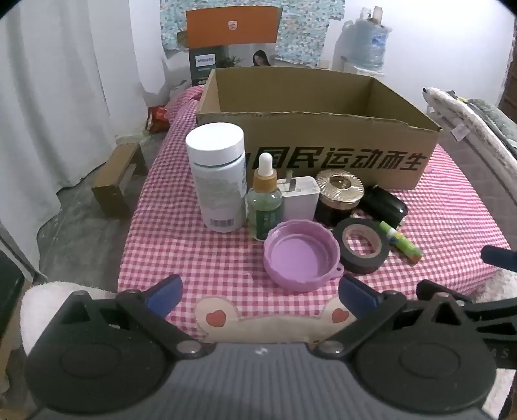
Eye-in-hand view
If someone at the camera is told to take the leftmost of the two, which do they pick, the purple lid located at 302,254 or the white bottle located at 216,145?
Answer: the white bottle
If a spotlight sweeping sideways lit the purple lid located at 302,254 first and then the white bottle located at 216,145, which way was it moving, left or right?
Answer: left
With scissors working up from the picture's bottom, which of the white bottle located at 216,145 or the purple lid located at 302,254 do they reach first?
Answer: the purple lid
